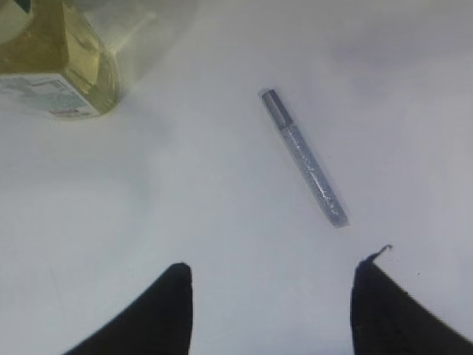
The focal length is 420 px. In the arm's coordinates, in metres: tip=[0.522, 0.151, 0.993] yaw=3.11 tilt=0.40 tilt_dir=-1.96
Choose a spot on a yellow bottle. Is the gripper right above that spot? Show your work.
Yellow bottle: at (51, 62)
Spot straight below the gripper: (228, 221)
Offset right in the image: about -0.096 m
Offset up in the image: about 0.091 m
Image right, in the arm's axes = (cos(yaw), sin(yaw)) = (cos(3.11), sin(3.11)) = (-1.000, 0.032)
Image up, in the arm's axes = (-sin(yaw), cos(yaw)) = (-0.032, -1.000)
Move = offset right * image right + offset up * image up = -0.096 * (-1.000, 0.032) + 0.091 * (-0.032, -1.000) = (0.093, -0.094) m
New position = tip + move = (0.522, 0.151) + (0.093, -0.094) = (0.615, 0.057) m
Length of the move = sqrt(0.093^2 + (-0.094)^2) = 0.132 m
Lined up (within 0.02 m)? 0.132 >= 0.02, so no
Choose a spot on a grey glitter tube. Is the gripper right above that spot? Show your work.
Grey glitter tube: at (324, 194)
Spot straight below the gripper: (228, 221)
Offset right in the image: about 0.079 m
Offset up in the image: about 0.023 m
Image right, in the arm's axes = (cos(yaw), sin(yaw)) = (cos(3.11), sin(3.11)) = (-1.000, 0.032)
Image up, in the arm's axes = (-sin(yaw), cos(yaw)) = (-0.032, -1.000)
Move = offset right * image right + offset up * image up = 0.079 * (-1.000, 0.032) + 0.023 * (-0.032, -1.000) = (-0.080, -0.020) m
New position = tip + move = (0.522, 0.151) + (-0.080, -0.020) = (0.442, 0.131) m
Length of the move = sqrt((-0.080)^2 + (-0.020)^2) = 0.082 m
Lined up (within 0.02 m)? 0.082 >= 0.02, so no
